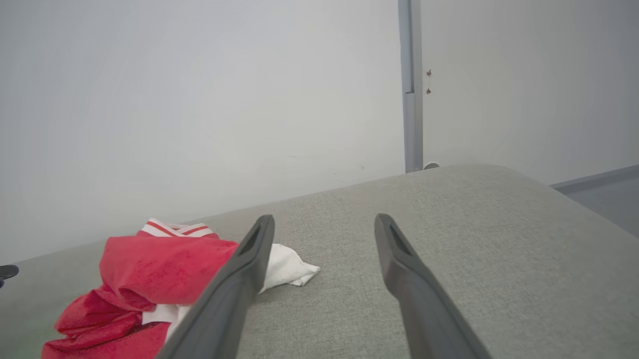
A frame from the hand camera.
1. What is the depth value of the surface at (106, 135)?
approximately 0.472 m
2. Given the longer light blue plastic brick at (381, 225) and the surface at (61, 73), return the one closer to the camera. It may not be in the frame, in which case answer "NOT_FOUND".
NOT_FOUND
3. How far is the surface at (338, 159) to the grey vertical post at (410, 84)? It may not be in the frame, in which case answer "NOT_FOUND".
approximately 0.240 m
4. Give a pixel on the garment, and its distance along the optical axis in meters. It may not be in the frame, in which case answer "NOT_FOUND".
(150, 279), 0.169 m
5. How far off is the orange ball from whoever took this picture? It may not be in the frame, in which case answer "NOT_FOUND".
NOT_FOUND
